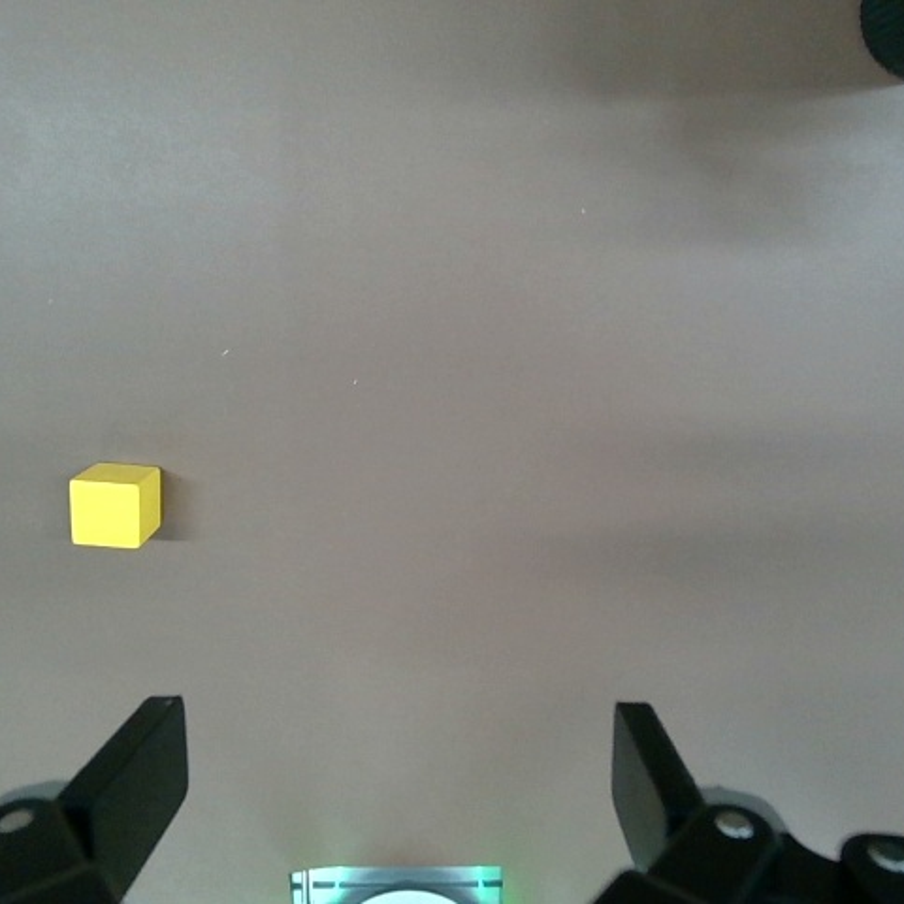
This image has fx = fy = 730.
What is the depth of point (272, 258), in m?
0.53
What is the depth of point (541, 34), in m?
0.50
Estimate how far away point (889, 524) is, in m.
0.60
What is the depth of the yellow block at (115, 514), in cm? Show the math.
Physical span ≈ 6.5 cm
Opposite edges: (115, 464), (115, 547)
Apparent span = 547 - 464 = 83 px
Distance = focal length × physical span / apparent span = 730 × 6.5 / 83 = 57.2 cm
